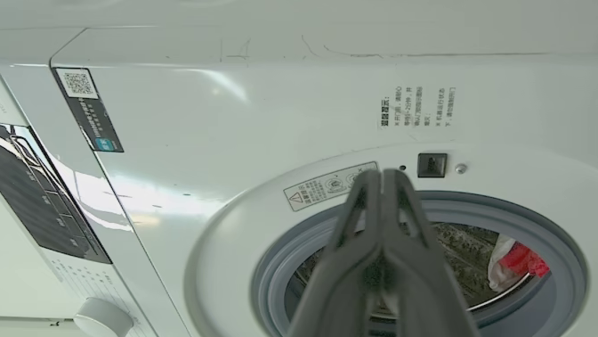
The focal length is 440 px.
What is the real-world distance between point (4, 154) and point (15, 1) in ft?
0.40

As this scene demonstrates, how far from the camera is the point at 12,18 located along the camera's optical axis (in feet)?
1.16

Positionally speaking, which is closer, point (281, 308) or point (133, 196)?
point (133, 196)

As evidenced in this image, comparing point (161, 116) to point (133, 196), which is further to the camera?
point (133, 196)

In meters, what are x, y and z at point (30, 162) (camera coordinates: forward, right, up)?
(0.364, -0.198, 0.005)

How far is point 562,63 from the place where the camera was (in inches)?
9.47

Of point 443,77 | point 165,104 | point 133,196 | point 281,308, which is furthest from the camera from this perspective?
point 281,308

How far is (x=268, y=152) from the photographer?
1.032 ft

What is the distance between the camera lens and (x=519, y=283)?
1.833 feet

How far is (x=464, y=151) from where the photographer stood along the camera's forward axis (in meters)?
0.31

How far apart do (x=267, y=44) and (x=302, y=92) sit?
0.122ft

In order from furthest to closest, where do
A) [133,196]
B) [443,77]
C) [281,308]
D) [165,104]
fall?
[281,308] > [133,196] > [165,104] > [443,77]

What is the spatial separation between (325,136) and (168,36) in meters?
0.12

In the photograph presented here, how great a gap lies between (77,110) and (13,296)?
1403 millimetres

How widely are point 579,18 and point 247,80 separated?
0.23m

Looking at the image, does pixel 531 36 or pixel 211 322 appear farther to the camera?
pixel 211 322

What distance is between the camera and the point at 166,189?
0.35m

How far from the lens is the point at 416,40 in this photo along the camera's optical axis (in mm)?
267

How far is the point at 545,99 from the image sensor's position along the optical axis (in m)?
0.26

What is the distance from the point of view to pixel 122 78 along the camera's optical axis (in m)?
0.29

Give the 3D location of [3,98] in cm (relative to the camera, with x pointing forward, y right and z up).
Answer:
(32.3, -19.3, 4.7)

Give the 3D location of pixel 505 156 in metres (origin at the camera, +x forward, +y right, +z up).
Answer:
(0.310, 0.153, 0.009)

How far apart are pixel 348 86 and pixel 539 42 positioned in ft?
0.40
